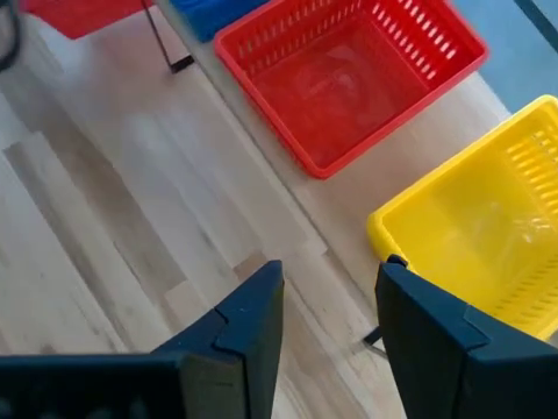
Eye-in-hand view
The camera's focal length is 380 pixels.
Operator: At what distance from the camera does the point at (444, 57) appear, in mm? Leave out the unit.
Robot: 275
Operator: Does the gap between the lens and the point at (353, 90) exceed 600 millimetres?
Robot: No.
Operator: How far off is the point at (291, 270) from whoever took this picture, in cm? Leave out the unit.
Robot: 42.4
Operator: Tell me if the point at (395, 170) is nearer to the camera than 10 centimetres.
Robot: No.
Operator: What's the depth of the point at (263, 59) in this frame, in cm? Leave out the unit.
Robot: 28.1
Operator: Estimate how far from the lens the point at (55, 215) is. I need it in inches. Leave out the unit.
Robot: 16.2
